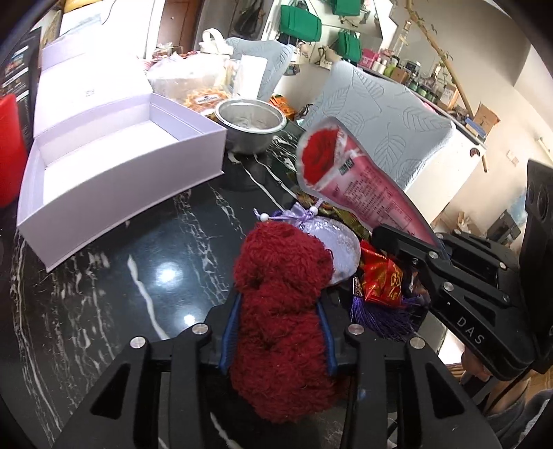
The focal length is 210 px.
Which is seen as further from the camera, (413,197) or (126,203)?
(413,197)

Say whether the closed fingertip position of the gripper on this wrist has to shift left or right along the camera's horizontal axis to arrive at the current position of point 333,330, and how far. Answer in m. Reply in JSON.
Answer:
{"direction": "right", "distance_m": 0.024}

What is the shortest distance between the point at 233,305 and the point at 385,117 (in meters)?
0.629

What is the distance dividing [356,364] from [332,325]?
0.022 m

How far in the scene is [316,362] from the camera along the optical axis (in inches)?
3.04

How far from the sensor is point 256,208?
0.703 feet

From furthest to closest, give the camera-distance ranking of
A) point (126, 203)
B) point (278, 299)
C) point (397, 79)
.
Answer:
point (397, 79) > point (126, 203) > point (278, 299)

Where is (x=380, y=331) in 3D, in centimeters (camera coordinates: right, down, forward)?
(9.0, 8.4, 15.3)

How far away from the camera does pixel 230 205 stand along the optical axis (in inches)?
8.14

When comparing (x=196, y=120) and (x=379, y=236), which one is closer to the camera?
(x=379, y=236)

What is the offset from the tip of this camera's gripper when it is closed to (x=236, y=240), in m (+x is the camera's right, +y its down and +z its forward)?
(-0.033, -0.029, 0.051)

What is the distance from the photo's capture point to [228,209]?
0.670 feet

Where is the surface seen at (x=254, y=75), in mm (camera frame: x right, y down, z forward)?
(-41, -310, 328)

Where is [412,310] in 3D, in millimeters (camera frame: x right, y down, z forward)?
(141, 79, 175)

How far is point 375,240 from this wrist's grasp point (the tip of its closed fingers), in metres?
0.081

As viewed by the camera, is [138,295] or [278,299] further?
[138,295]

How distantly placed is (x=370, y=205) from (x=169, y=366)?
5.98 inches

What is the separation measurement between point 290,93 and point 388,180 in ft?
7.668

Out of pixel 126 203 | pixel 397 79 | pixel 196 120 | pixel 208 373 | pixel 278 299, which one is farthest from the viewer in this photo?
pixel 397 79

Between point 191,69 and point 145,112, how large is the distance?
0.361ft

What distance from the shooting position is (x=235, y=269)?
0.342 feet

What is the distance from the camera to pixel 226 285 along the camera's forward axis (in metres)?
0.153

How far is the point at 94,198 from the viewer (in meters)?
0.120

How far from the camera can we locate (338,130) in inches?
5.35

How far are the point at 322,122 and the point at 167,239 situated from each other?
157 mm

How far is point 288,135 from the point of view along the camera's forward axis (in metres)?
0.361

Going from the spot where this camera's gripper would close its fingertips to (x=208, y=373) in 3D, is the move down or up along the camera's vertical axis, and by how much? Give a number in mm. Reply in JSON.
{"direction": "down", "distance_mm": 17}
